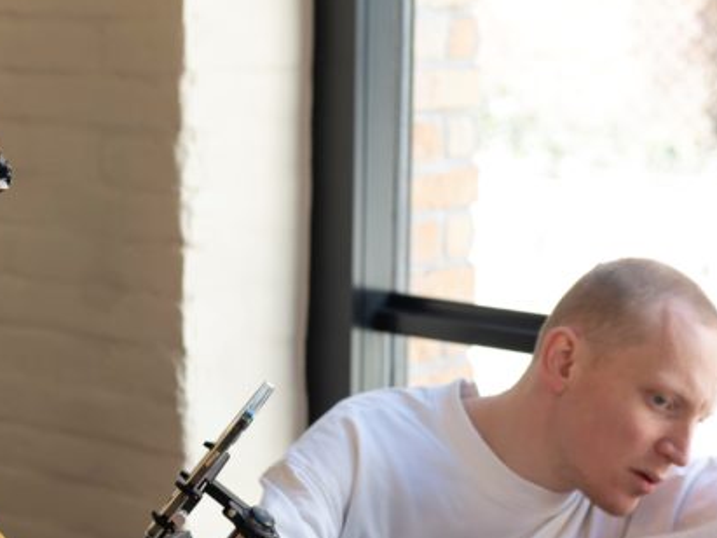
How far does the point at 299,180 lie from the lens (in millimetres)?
3030

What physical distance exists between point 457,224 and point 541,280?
6.2 inches

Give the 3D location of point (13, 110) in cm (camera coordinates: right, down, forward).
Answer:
(-51, -23, 303)

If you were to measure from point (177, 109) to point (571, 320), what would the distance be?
0.76 metres

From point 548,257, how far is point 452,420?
62 cm

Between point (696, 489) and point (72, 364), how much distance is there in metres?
1.02

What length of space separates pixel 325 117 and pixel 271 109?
0.31 ft

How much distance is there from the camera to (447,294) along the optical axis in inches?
120

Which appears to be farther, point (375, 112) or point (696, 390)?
point (375, 112)

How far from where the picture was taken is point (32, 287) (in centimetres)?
305

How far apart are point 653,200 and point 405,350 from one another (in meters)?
0.44

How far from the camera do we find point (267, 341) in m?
3.01

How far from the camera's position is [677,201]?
284cm

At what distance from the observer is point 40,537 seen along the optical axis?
3.07 metres

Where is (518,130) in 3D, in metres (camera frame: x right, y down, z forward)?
(0.23, -0.20, 3.00)

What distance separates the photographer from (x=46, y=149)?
300 cm

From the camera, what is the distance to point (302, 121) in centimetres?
302

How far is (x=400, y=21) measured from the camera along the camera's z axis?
303cm

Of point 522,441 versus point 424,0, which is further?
point 424,0

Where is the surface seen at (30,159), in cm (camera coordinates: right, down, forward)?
(-48, -16, 301)

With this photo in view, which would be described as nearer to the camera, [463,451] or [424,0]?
[463,451]
